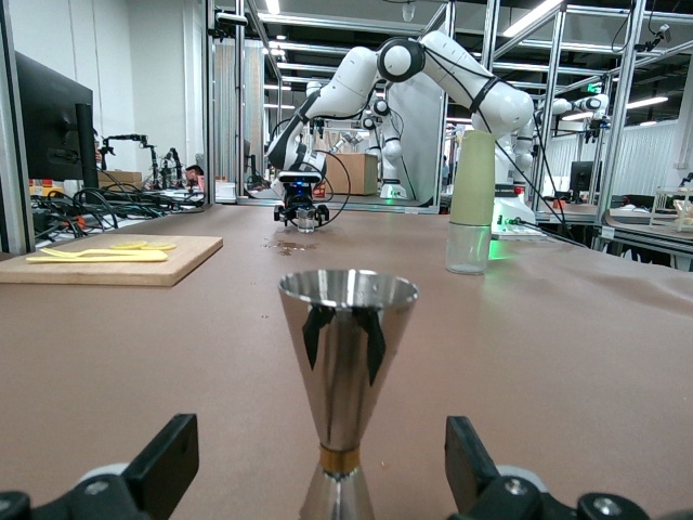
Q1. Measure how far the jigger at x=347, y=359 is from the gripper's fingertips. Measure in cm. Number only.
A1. 4.7

